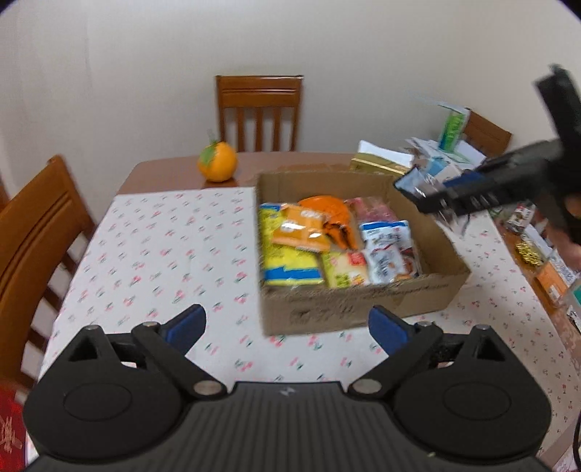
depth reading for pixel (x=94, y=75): 85.1cm
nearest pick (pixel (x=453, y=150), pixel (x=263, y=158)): pixel (x=263, y=158)
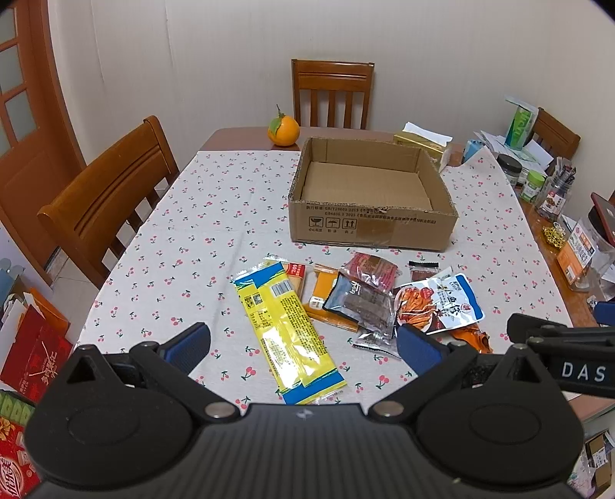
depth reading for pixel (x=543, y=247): 44.5cm
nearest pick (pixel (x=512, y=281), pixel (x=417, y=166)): pixel (x=512, y=281)
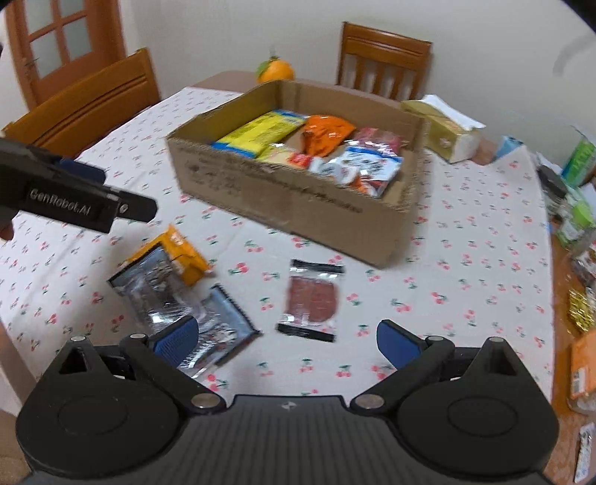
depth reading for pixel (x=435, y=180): 35.5cm
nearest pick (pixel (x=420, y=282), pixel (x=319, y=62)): pixel (x=420, y=282)
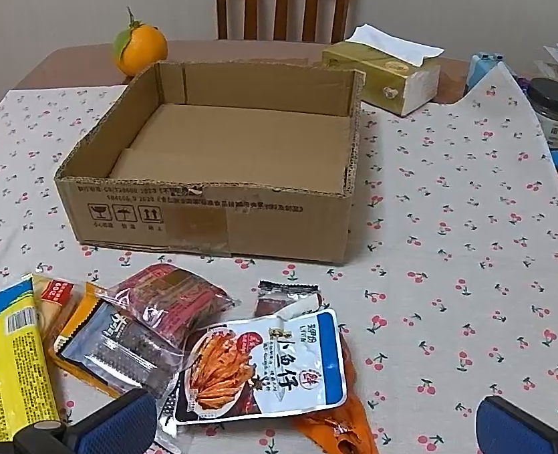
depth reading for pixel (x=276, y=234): 40.9cm
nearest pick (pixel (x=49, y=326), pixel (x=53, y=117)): pixel (x=49, y=326)
